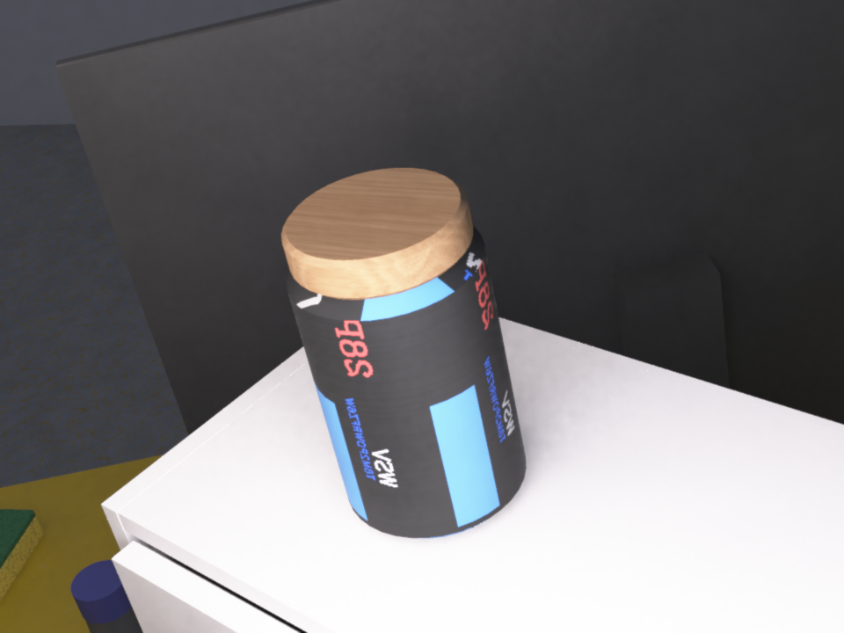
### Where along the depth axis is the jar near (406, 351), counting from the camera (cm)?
44.4

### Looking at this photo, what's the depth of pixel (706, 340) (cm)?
79.1

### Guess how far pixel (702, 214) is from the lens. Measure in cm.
77.6

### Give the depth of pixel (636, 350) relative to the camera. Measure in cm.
78.8

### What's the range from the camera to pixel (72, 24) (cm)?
387.8

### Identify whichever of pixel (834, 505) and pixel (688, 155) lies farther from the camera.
pixel (688, 155)

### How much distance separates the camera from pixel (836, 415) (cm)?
87.0

